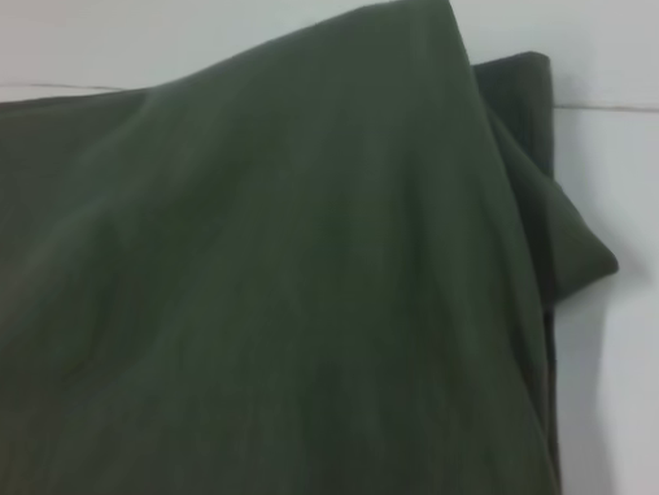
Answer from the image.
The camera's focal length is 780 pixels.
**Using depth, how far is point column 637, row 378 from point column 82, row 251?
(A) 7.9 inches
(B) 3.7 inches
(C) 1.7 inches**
A

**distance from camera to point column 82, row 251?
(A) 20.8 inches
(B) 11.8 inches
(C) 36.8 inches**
B

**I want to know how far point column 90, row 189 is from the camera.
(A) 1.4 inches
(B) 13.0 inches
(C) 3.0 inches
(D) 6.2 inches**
B

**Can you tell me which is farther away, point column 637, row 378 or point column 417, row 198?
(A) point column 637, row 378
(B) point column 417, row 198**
B

